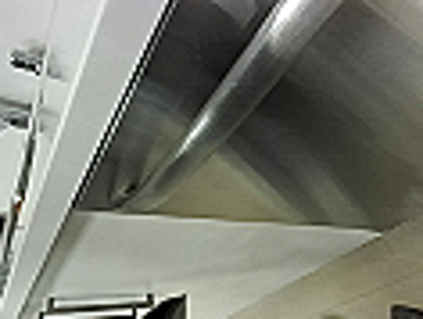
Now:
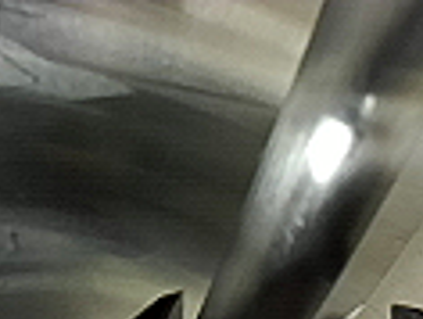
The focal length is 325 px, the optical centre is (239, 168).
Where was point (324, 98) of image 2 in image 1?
out of view
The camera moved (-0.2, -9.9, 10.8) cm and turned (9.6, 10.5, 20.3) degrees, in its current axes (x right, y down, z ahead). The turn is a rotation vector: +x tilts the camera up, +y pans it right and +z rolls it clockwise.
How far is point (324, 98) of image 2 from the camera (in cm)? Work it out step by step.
Match in image 1: out of view, so can't triangulate
Depth by eye ≈ 9.4 cm
